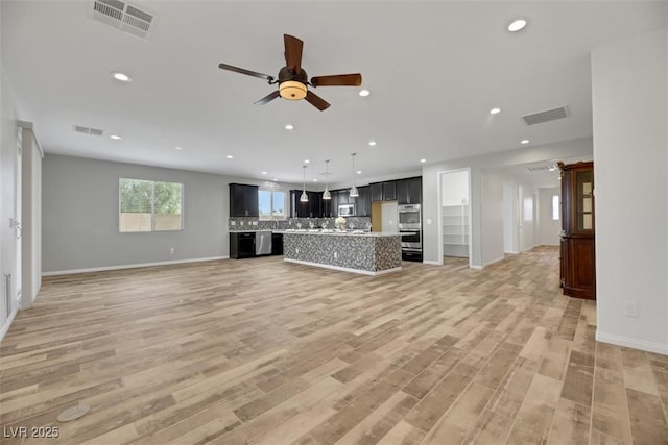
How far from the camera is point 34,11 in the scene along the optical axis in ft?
6.60

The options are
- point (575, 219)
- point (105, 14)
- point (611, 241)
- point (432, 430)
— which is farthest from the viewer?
point (575, 219)

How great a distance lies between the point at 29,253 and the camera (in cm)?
379

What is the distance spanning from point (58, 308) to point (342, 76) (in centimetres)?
463

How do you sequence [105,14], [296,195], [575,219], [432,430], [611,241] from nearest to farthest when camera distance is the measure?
[432,430] → [105,14] → [611,241] → [575,219] → [296,195]

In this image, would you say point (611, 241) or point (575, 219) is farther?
point (575, 219)

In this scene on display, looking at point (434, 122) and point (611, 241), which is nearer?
point (611, 241)

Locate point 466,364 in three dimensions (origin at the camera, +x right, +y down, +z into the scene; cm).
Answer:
(105, 113, 216)

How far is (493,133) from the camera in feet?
15.7

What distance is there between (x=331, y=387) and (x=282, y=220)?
28.4 ft

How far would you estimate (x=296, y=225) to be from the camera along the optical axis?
10547 mm

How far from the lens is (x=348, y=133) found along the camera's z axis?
15.6ft

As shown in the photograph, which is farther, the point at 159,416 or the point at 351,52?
the point at 351,52

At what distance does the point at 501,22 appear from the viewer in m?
2.14

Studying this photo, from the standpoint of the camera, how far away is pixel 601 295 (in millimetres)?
2553

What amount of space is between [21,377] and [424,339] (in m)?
3.24

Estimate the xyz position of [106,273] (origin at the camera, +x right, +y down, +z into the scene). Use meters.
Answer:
(-5.21, 1.17, 6.25)

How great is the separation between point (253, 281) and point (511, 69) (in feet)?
16.3

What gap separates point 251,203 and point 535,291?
7.93 meters

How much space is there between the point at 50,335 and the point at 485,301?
5.12 m

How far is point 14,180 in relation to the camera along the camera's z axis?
3.34 meters

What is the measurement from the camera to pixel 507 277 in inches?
211

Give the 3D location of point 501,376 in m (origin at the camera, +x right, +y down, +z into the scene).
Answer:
(1.22, 1.13, 1.99)
